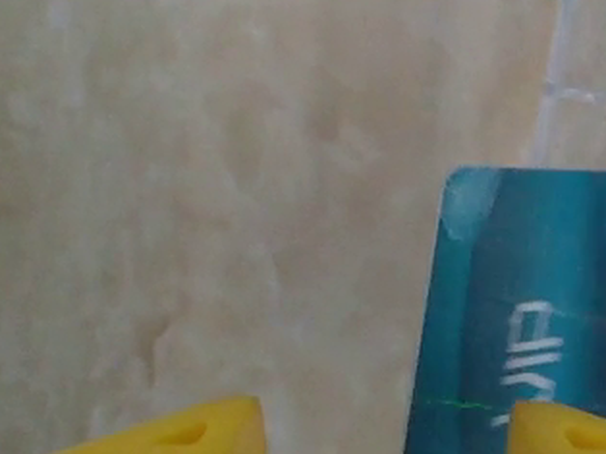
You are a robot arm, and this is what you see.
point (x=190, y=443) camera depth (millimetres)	83
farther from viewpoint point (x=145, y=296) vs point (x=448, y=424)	point (x=145, y=296)
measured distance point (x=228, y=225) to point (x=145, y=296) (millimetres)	45
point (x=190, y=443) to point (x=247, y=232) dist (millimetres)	174
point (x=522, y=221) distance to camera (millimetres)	112
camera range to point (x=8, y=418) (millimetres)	323
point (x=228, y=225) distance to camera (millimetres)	259
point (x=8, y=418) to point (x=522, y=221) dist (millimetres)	270
